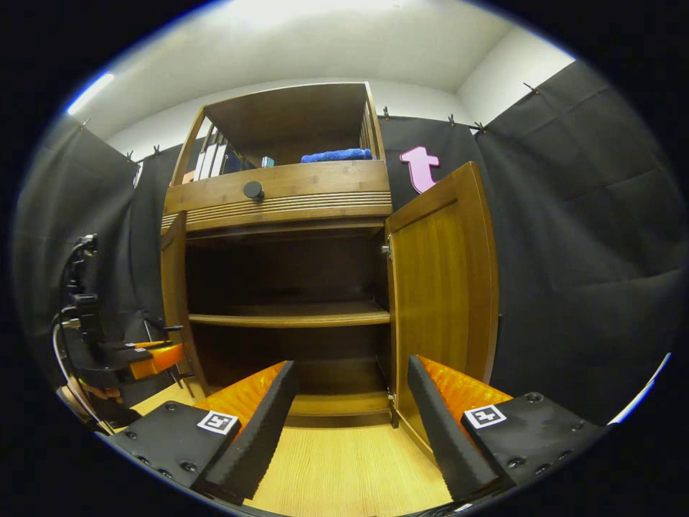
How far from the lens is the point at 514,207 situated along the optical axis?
31.16 inches

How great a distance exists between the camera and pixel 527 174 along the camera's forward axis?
0.706 m

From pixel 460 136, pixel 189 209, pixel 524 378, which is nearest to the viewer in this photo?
pixel 189 209

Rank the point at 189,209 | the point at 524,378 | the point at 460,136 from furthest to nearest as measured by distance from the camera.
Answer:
the point at 460,136
the point at 524,378
the point at 189,209

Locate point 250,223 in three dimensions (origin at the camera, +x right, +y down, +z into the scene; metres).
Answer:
(-0.169, -0.072, 0.385)

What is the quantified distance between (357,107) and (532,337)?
45.76 inches

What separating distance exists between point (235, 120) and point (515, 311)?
1.351 m

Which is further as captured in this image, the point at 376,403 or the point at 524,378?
the point at 524,378

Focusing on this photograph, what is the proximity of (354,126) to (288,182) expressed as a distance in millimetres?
497

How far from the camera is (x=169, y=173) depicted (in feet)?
2.604

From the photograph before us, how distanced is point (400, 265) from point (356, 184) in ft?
0.596

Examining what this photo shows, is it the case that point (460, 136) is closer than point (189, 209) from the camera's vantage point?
No

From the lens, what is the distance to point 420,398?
98mm

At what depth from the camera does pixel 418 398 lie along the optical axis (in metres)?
0.102

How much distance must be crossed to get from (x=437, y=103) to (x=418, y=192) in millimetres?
818

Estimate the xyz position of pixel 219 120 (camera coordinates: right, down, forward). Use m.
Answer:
(-0.423, -0.533, 0.561)

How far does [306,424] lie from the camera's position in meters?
0.422

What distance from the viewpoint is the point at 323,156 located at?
445mm

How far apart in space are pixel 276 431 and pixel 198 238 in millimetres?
442

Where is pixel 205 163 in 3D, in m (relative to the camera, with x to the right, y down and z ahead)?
(-0.357, -0.280, 0.466)

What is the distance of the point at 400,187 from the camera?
83.4 cm

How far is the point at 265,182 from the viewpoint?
392 mm

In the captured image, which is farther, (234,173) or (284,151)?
(284,151)
